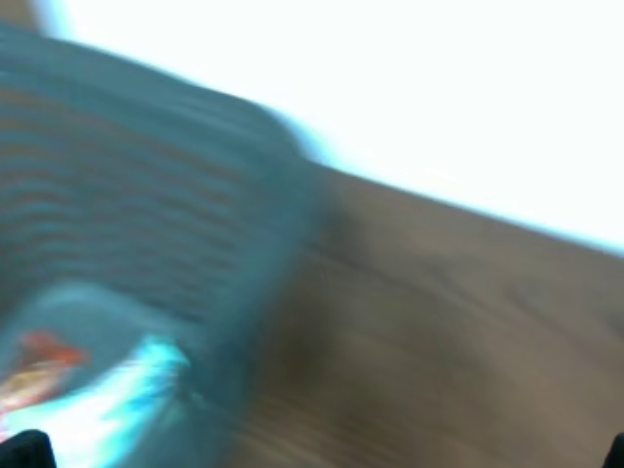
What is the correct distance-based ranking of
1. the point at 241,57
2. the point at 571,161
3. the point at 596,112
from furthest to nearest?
the point at 241,57, the point at 571,161, the point at 596,112

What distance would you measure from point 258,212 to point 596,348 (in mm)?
397

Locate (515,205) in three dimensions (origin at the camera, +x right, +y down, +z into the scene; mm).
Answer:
(224, -31, 629)

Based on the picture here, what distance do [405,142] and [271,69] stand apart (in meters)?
0.16

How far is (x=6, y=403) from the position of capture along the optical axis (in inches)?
18.07

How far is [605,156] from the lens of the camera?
547 mm

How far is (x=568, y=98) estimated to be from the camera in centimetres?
51.9

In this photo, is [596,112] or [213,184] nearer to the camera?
[213,184]

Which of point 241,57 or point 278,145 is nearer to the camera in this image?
point 278,145

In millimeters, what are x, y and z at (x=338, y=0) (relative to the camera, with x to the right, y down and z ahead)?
(25, -216, 541)

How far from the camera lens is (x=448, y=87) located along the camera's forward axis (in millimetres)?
558

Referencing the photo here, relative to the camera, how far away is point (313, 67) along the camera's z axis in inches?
23.66

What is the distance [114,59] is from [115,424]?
270 mm

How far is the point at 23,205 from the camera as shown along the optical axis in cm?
46.0

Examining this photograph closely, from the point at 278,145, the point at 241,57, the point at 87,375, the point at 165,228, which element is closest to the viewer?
the point at 278,145

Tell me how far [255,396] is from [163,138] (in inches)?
10.13

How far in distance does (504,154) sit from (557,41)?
0.13m

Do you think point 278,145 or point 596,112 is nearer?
point 278,145

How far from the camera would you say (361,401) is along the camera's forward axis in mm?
521

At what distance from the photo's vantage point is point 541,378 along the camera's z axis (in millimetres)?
543

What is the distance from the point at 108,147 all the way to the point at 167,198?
5.3 centimetres

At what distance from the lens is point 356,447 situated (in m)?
0.49

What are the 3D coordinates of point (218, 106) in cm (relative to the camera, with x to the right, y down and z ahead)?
(-5.7, -7.7, 35.5)
